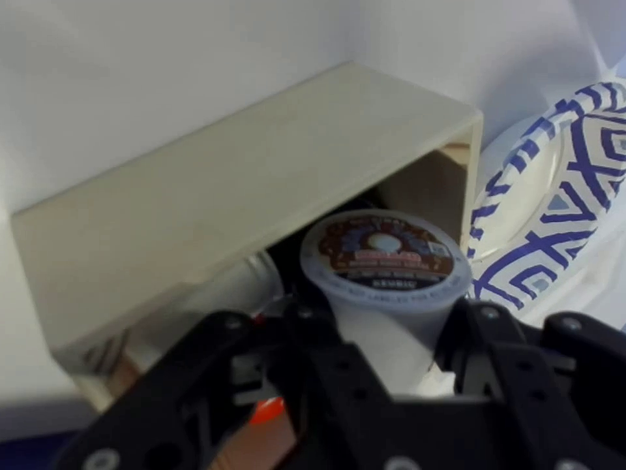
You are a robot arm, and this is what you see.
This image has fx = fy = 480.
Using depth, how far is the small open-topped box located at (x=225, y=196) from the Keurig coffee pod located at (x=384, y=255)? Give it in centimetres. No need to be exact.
About 5 cm
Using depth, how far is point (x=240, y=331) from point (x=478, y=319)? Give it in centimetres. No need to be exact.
About 6 cm
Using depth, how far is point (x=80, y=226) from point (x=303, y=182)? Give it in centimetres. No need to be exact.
About 6 cm
